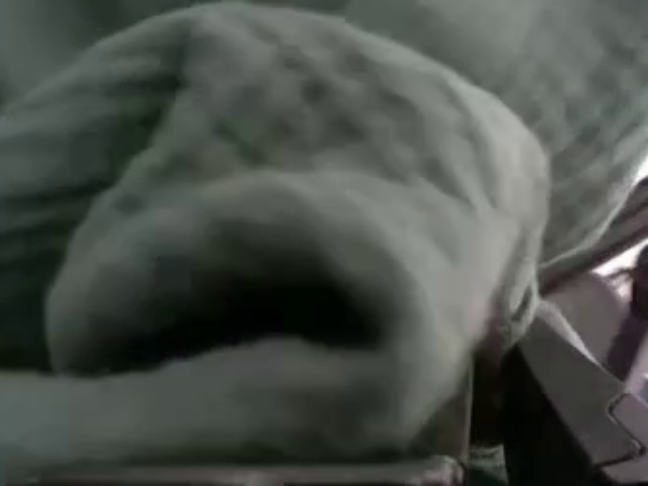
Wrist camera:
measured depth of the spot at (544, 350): 8 centimetres
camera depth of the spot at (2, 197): 9 centimetres
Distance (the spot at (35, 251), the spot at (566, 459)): 7 centimetres
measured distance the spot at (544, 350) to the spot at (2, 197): 7 centimetres
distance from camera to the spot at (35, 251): 9 centimetres
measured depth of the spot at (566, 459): 6 centimetres
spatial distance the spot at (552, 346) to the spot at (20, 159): 7 centimetres
